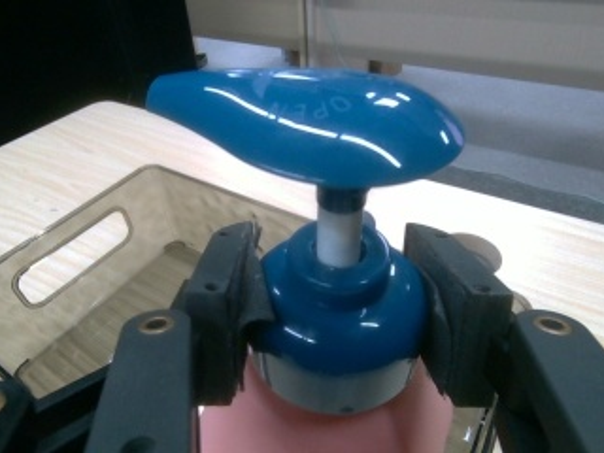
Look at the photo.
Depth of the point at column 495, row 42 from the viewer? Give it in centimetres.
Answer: 130 centimetres
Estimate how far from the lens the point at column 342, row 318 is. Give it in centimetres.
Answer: 7 centimetres
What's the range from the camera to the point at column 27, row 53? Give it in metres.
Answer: 1.00 metres
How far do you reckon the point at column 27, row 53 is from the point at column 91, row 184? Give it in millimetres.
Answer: 841 millimetres
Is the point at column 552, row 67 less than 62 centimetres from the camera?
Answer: nope
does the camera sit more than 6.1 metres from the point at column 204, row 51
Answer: nope
